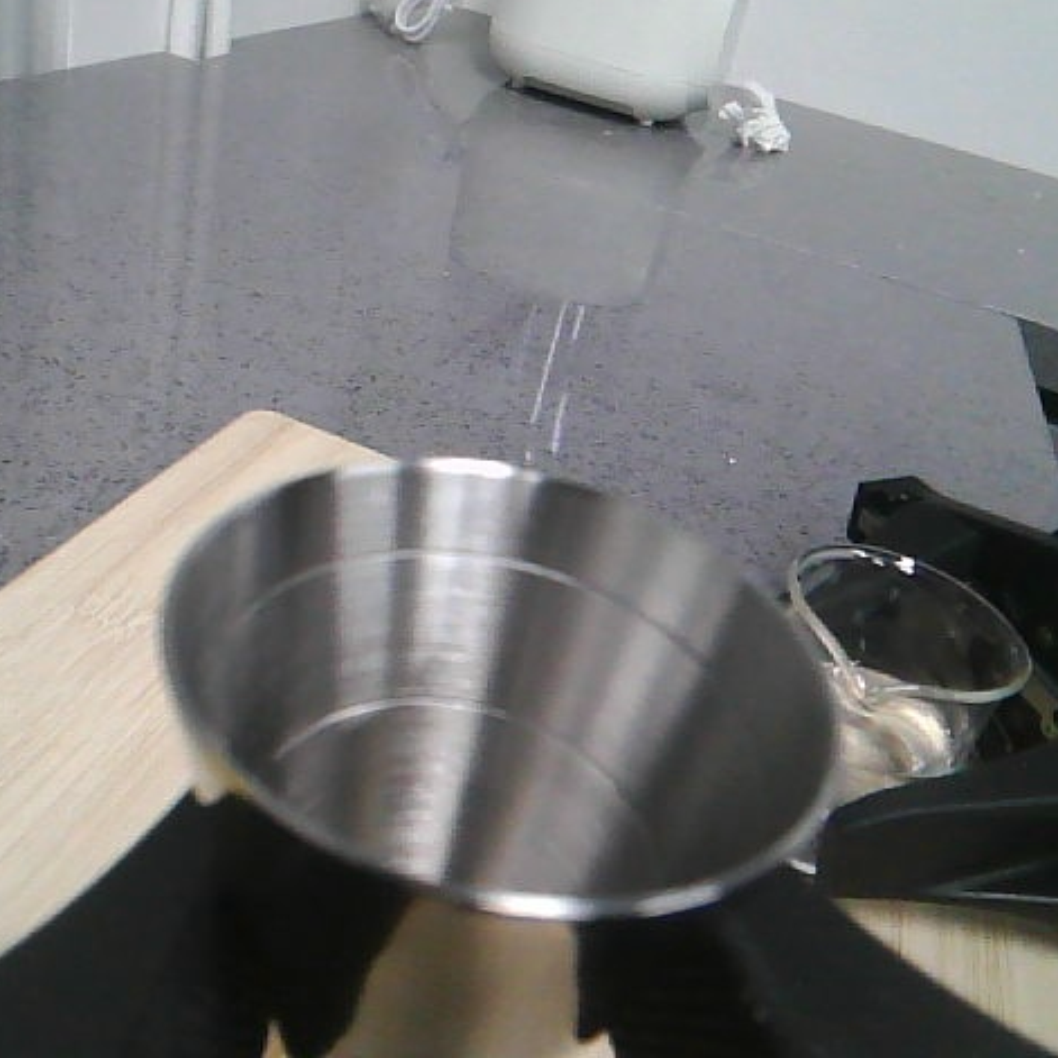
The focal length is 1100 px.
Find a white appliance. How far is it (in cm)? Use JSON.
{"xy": [621, 34], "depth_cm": 93.1}
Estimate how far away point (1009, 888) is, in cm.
23.3
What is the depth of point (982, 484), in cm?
49.1
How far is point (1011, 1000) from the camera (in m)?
0.23
